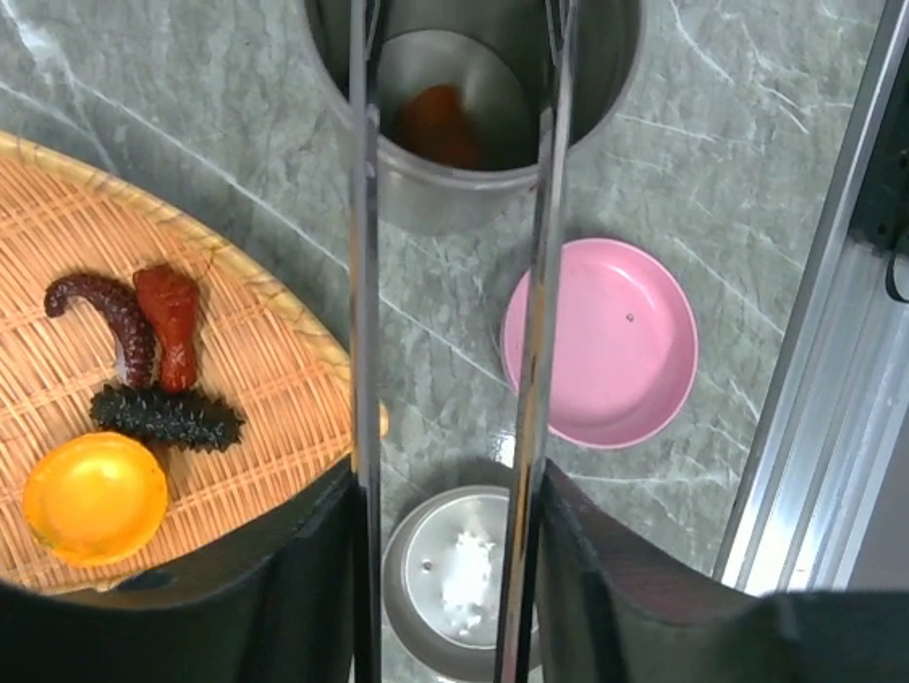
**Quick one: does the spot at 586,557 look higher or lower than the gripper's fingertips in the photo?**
lower

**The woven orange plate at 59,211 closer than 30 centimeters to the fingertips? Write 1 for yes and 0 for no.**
1

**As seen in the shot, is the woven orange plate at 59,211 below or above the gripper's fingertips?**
above

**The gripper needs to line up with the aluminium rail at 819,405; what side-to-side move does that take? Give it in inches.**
right: 8.6 inches

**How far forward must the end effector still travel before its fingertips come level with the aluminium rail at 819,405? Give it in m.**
around 0.165 meters

